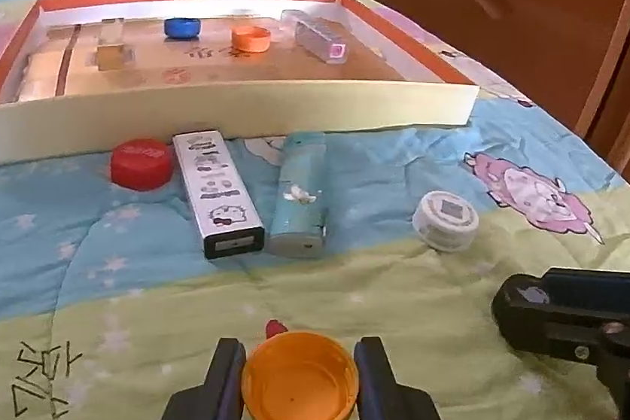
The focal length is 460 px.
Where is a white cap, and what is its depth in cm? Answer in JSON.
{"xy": [446, 220], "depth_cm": 19.8}
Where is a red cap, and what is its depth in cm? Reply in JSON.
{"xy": [141, 165], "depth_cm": 19.9}
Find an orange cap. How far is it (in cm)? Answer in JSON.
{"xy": [299, 380], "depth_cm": 11.7}
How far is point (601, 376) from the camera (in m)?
0.116
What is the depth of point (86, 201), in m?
0.190
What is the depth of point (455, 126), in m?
0.294
